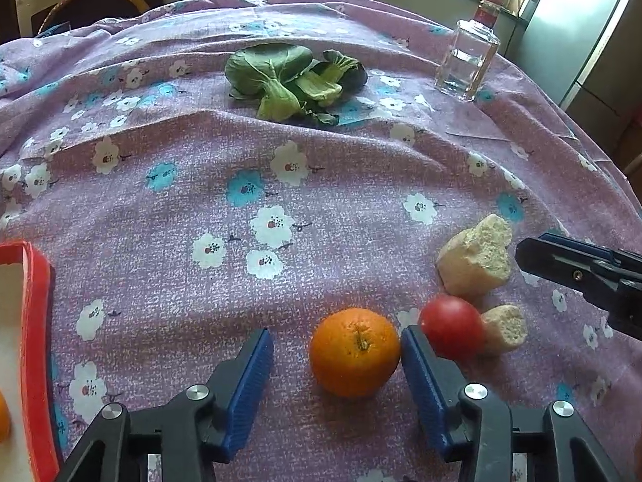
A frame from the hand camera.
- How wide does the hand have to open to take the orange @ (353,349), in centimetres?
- 3.4 centimetres
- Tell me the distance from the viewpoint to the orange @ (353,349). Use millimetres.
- 106 millimetres
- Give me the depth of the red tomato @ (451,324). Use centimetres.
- 12.1 centimetres
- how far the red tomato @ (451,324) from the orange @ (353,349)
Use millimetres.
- 45 millimetres
